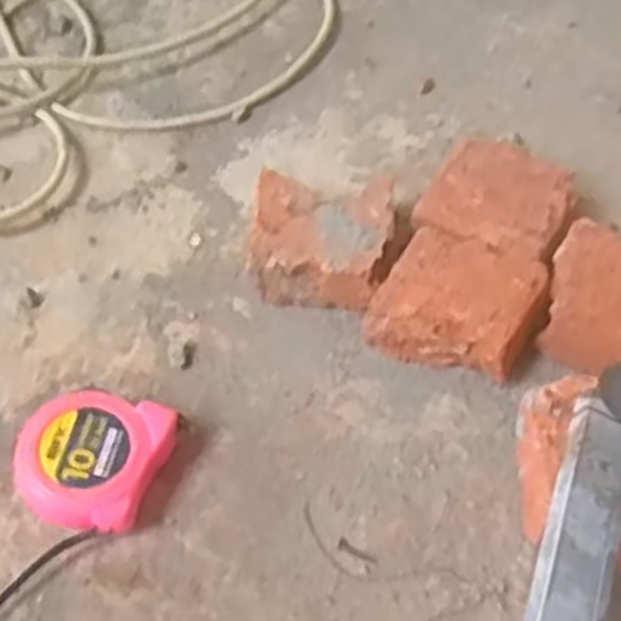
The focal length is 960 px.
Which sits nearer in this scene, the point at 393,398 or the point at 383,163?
the point at 393,398

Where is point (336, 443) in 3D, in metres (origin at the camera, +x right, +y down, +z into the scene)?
(0.018, 0.090, 0.649)

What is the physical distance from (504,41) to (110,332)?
468 mm

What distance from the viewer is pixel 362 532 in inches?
23.87

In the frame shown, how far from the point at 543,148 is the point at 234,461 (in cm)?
38.7

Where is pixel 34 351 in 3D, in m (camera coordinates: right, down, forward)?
(-0.192, 0.029, 0.681)

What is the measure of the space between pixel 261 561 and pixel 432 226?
26.8cm

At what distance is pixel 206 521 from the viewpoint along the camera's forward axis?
61.1 cm

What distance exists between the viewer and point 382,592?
58.4 centimetres

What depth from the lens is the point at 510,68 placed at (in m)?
0.875

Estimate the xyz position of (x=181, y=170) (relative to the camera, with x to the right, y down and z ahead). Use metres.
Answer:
(-0.105, -0.114, 0.795)

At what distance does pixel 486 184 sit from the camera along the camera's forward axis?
72.4 centimetres

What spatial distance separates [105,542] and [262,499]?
10.1 cm

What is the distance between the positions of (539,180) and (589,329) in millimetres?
137

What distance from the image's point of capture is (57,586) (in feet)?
1.917

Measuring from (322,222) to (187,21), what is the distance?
0.302 meters

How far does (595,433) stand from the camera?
56.2 cm

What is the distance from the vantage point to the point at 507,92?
860 mm

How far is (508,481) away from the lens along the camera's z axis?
627mm

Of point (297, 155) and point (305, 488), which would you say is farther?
point (297, 155)
